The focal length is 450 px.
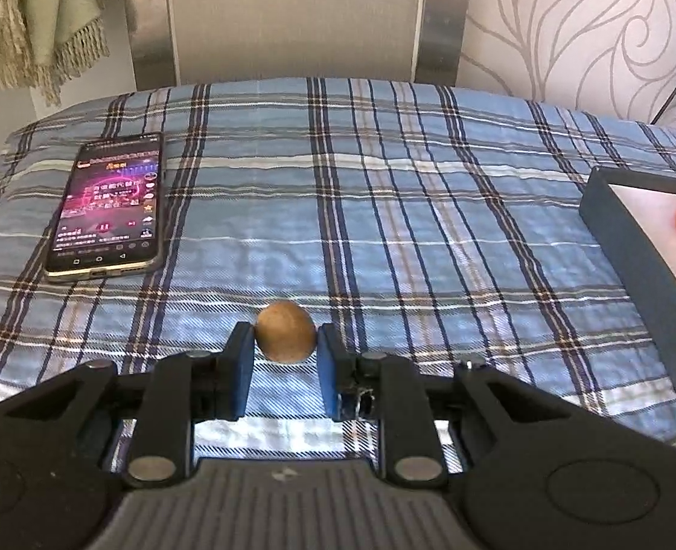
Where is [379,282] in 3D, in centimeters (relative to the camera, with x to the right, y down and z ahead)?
(2.4, 0.4, 25.9)

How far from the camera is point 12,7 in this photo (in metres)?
0.254

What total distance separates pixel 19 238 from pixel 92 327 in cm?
11.0

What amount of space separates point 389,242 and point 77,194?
0.728ft

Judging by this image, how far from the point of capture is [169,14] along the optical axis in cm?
41.6

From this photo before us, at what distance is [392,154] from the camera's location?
360mm

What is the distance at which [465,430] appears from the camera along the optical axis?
86mm

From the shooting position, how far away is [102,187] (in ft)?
0.957

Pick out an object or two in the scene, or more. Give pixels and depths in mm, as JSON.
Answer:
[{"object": "brown kiwi", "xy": [286, 332], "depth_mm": 147}]

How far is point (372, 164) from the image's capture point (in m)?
0.348

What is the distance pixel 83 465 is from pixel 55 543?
0.65 inches

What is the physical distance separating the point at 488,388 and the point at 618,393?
18.2 centimetres

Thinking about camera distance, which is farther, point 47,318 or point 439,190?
point 439,190

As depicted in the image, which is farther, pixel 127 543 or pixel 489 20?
pixel 489 20

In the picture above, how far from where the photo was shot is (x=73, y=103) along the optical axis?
455 millimetres

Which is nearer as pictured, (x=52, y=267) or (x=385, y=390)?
(x=385, y=390)

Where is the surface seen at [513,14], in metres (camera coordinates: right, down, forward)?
(0.241, -0.331, 0.489)

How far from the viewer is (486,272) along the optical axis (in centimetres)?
27.0
